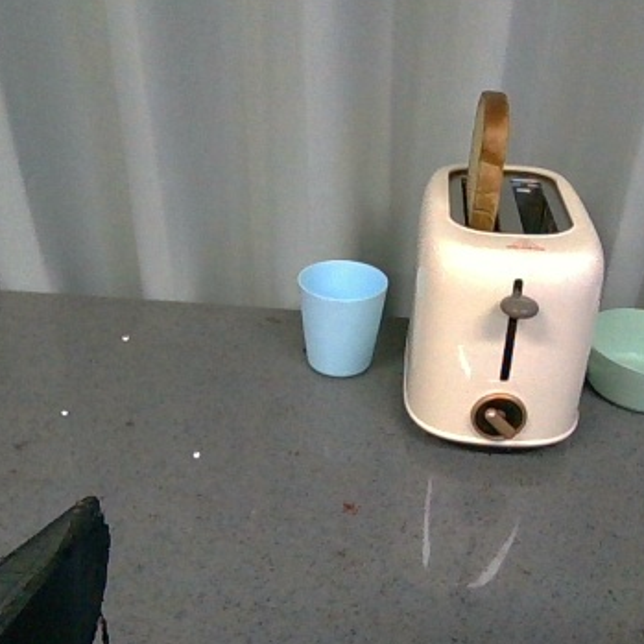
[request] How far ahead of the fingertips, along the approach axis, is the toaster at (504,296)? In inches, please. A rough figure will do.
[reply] Looking down the gripper's axis, the fingertips are behind the toaster at (504,296) by 15 inches.
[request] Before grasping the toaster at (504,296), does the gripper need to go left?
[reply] No.
